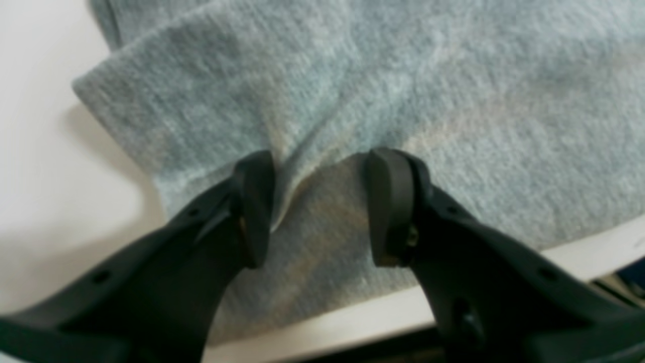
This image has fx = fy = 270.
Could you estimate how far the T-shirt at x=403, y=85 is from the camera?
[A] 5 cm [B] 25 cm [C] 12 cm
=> C
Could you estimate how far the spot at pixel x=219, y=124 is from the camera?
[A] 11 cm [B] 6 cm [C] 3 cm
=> A
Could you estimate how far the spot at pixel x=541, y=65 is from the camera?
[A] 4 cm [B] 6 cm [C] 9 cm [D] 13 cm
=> D
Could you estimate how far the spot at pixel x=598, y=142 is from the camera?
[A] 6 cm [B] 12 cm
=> B
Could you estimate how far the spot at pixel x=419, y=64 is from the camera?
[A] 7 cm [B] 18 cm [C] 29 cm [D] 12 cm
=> D
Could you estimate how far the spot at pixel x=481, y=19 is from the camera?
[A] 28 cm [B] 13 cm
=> B
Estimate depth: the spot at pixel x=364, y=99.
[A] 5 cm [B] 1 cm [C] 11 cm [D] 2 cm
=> C
